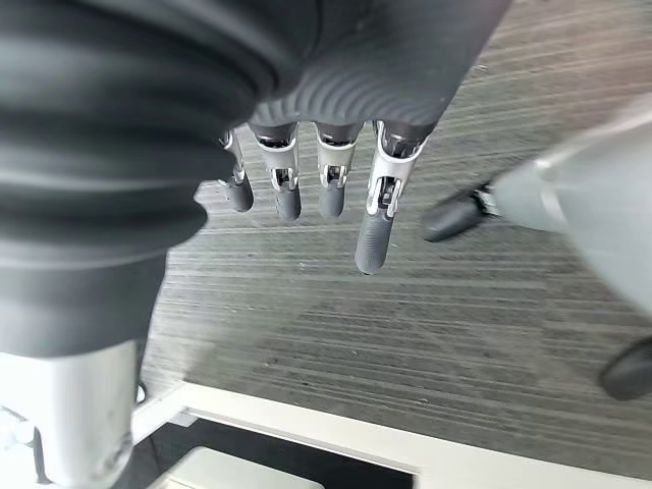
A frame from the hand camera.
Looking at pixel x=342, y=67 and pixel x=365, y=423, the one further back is pixel x=365, y=423.
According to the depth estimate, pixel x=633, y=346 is 492 mm from the camera.
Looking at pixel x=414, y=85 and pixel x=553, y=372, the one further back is pixel x=553, y=372.
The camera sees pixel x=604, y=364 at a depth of 512 mm.
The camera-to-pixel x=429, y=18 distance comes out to 59 mm.
